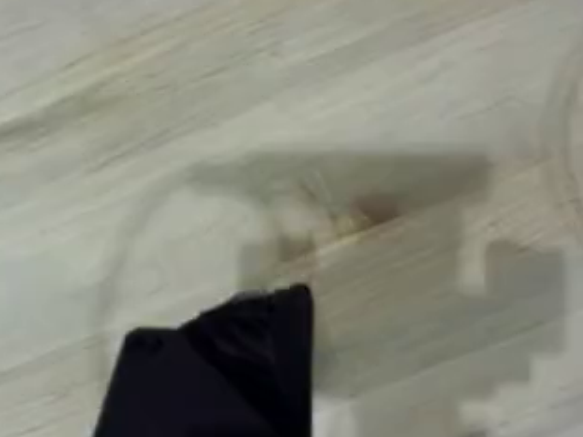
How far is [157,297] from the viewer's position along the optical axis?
0.402 meters

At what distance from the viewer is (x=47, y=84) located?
408 mm

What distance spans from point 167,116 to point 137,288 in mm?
102

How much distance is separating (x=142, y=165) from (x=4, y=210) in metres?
0.085

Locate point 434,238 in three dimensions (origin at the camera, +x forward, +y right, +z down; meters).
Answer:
(0.399, 0.084, 0.012)

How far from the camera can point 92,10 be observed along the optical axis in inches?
16.08

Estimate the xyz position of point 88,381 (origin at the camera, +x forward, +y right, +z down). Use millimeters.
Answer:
(401, -120, 97)

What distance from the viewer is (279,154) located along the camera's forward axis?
0.403 m

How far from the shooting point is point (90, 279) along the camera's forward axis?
15.88 inches

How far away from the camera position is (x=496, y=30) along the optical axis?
1.317 ft

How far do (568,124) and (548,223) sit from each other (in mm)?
59

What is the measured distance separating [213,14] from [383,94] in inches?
4.32

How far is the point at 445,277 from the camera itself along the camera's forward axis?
398mm

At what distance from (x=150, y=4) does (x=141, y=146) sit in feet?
0.271

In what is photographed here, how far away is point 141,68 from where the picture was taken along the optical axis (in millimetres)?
407

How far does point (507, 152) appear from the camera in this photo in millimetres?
399

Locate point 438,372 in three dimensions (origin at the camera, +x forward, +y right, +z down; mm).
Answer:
(396, 87, 91)

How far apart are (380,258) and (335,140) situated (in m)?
0.074
